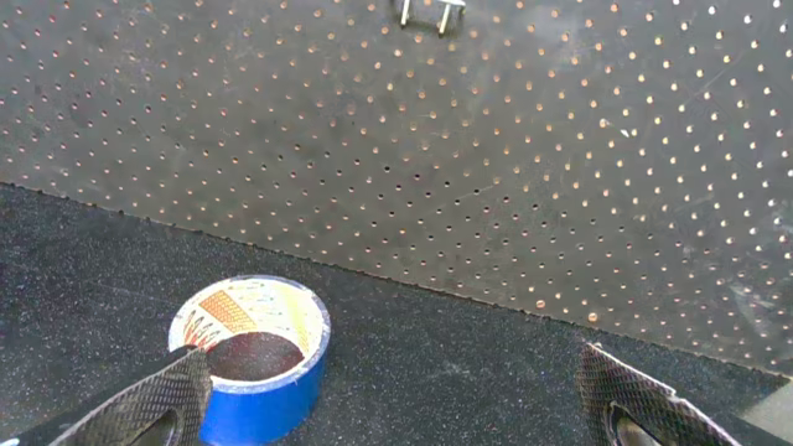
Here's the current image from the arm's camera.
What horizontal-and-vertical displacement aligns the gripper with the blue tape roll at pixel [257, 409]? Answer: That's 7.2 cm to the left and 10.7 cm down.
Give the straight-line distance between the pegboard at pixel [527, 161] and the tool tip. Answer: That's about 26.8 cm.
find the forward offset of the blue tape roll at pixel [257, 409] from the fingertips along the tool axis Answer: Roughly 6.4 cm ahead of the tips.
